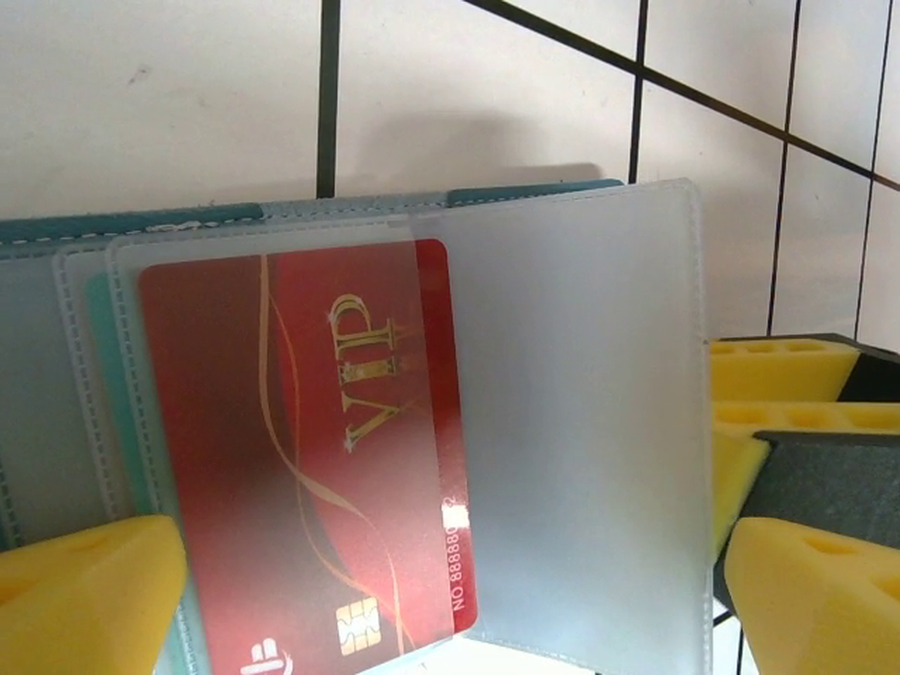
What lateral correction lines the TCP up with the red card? Left by 2.5 centimetres
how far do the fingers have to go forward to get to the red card 0.7 centimetres
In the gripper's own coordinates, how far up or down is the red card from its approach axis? Up by 1.2 centimetres
